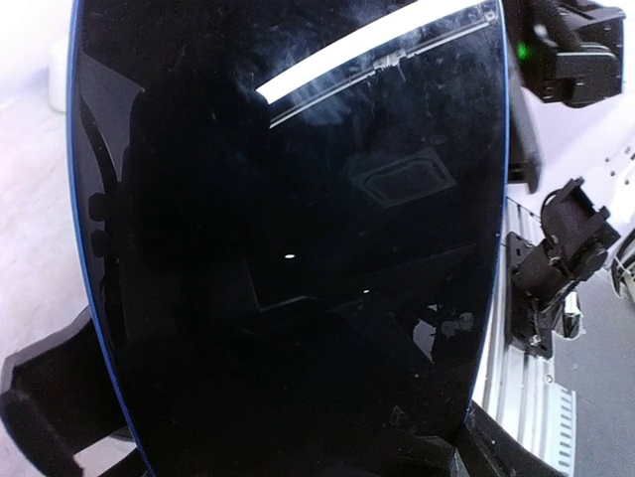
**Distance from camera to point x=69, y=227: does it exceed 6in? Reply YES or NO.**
YES

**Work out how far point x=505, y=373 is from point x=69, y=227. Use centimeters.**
approx. 43.9cm

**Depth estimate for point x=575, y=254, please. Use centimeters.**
approx. 28.3cm

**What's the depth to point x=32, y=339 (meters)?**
approx. 0.192m

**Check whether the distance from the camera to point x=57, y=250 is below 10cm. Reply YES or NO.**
NO

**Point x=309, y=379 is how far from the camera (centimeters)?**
approx. 6.0cm

